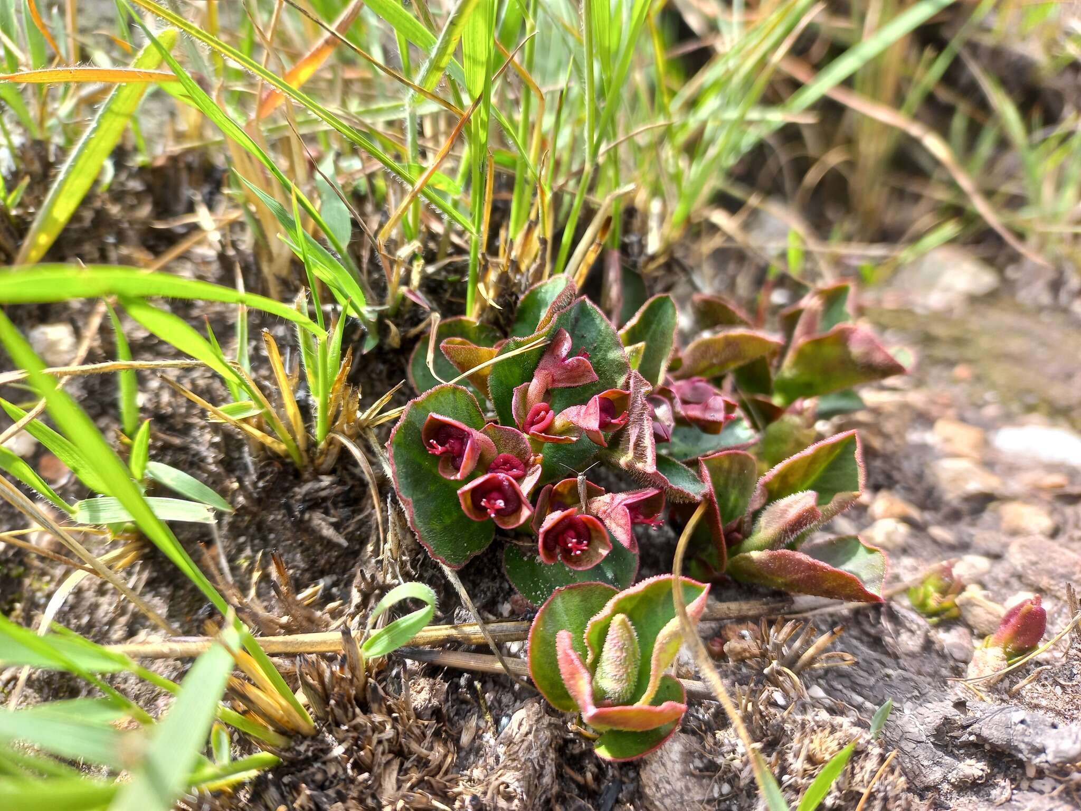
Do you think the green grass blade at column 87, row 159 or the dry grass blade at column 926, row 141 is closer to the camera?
green grass blade
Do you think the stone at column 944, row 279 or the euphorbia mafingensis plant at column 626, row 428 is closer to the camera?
euphorbia mafingensis plant
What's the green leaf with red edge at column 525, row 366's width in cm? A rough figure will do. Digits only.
2
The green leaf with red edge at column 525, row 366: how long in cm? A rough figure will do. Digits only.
3
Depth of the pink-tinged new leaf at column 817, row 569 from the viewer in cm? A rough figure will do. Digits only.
14
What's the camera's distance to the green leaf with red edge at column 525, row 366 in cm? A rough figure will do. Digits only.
15
